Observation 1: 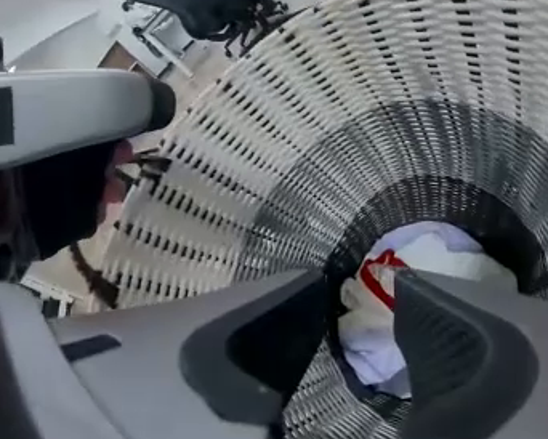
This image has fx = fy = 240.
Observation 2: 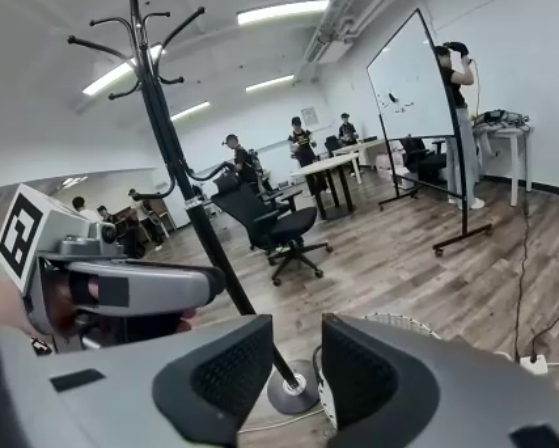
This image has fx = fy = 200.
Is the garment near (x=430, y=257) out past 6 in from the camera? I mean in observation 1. Yes
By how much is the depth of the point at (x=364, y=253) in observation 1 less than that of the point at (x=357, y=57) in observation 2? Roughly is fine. 106 in
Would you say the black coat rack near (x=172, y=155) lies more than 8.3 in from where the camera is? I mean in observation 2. Yes
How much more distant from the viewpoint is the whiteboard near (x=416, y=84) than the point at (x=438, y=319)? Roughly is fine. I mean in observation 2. 11 in
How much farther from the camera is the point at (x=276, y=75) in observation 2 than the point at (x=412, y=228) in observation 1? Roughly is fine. 160 in
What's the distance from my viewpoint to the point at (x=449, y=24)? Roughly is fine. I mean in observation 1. 4 in
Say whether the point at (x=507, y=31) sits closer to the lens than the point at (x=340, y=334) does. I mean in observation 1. Yes
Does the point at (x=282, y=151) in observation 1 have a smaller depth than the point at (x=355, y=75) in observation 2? Yes
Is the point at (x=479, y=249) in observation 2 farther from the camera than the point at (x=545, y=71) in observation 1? Yes
